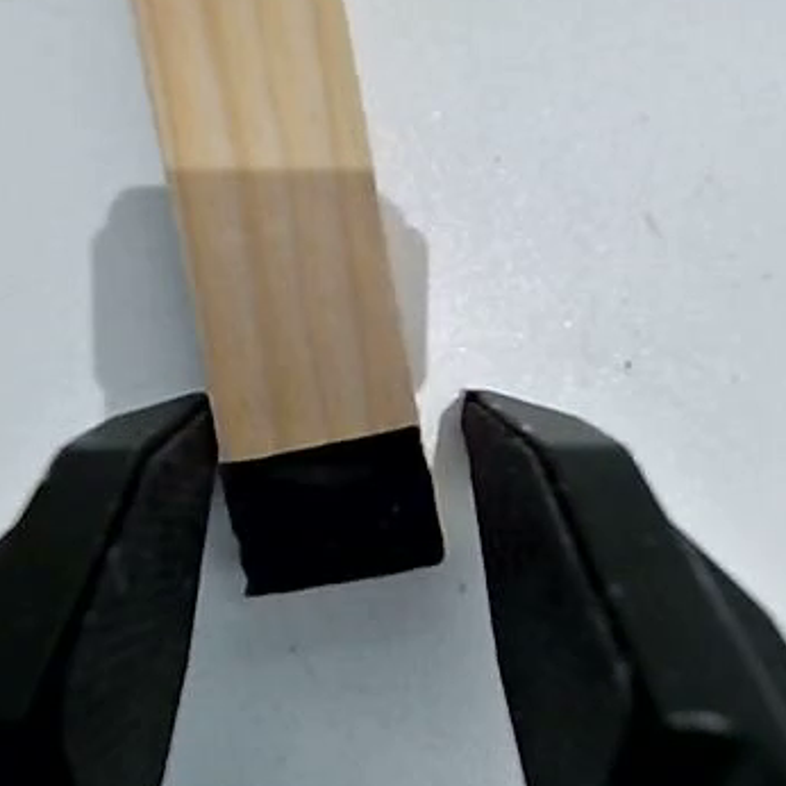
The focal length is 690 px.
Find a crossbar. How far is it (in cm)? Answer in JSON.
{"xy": [257, 78], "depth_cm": 9.1}
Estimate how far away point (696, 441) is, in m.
0.11
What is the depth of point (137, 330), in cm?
10.6
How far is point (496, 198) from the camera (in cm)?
10.6
